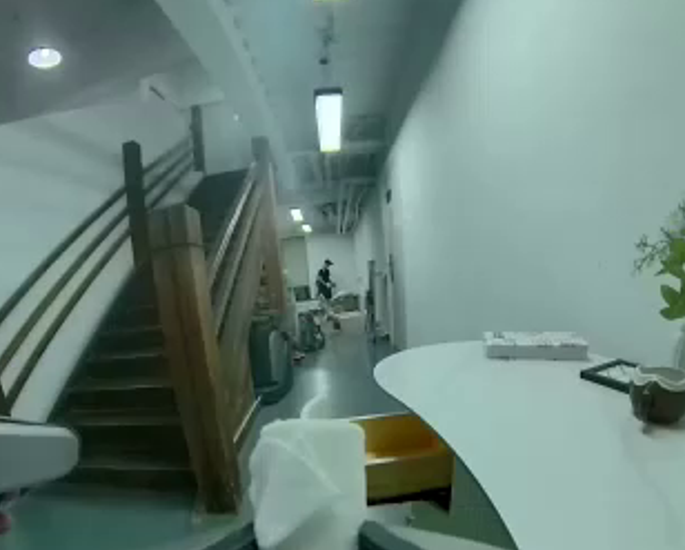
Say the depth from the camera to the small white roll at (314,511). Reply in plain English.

From the lens, the small white roll at (314,511) is about 8.0 centimeters away.

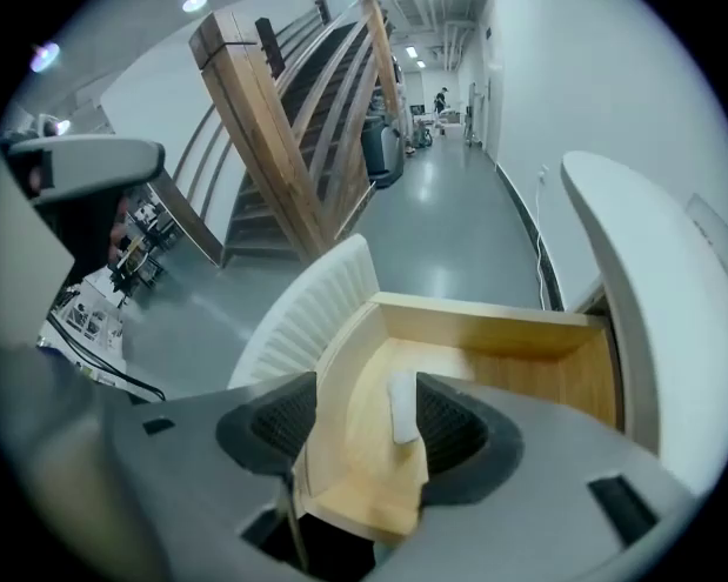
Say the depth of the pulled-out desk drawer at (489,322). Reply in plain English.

From the lens, the pulled-out desk drawer at (489,322) is about 15.9 centimeters away.

